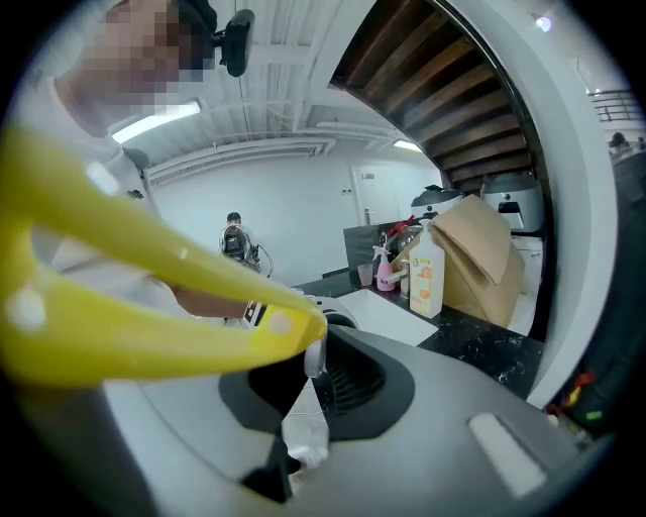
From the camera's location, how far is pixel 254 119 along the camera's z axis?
163.9cm

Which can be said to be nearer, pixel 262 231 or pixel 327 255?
pixel 262 231

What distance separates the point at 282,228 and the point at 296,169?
1074 millimetres

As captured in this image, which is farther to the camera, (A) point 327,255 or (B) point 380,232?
(A) point 327,255

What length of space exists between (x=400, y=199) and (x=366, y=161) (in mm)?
1105

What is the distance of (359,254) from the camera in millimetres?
1212

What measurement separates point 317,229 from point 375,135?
1936mm

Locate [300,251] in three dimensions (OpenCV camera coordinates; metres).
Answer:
(-0.400, -0.016, 2.612)

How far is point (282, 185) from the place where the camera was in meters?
2.411

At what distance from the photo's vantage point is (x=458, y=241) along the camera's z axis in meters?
0.338

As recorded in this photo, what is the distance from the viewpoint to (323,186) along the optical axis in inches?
102.56

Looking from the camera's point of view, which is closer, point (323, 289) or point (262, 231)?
point (323, 289)

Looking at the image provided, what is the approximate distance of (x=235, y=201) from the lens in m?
2.231

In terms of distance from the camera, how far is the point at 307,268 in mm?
2675

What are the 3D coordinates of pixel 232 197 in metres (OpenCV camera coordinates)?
(-1.487, -0.908, 2.210)

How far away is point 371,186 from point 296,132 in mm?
1758

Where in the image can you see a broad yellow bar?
(151,294)

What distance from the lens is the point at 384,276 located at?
68.1 cm
